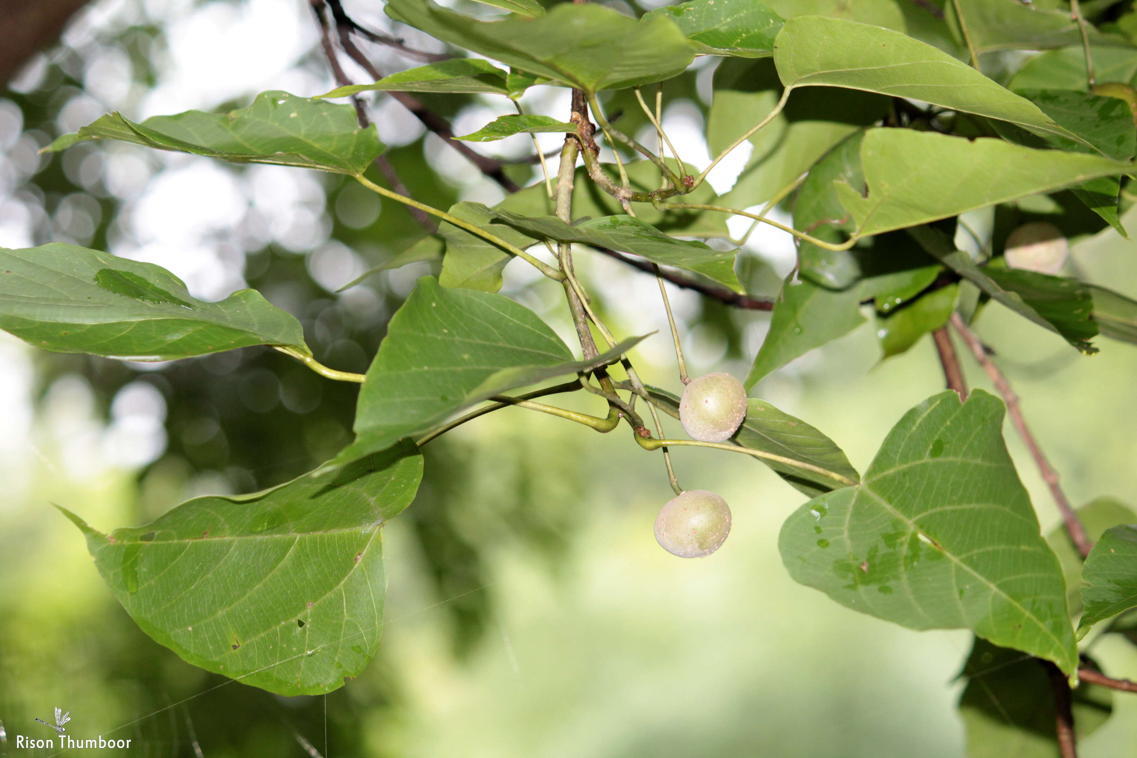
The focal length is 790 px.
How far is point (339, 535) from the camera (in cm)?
23.6
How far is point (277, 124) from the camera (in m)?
0.23
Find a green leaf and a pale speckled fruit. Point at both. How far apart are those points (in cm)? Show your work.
Green leaf: at (268, 575), depth ~ 23.3 cm
Pale speckled fruit: at (693, 524), depth ~ 22.6 cm
Gap across the image ~ 12.5 cm
Depth gap = 23.3 - 22.6 = 0.7 cm
Straight-line distance = sqrt(gap across the image**2 + depth gap**2) = sqrt(12.5**2 + 0.7**2) = 12.5 cm
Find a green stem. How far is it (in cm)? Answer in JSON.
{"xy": [746, 450], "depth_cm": 22.6}
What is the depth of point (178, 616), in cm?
22.7
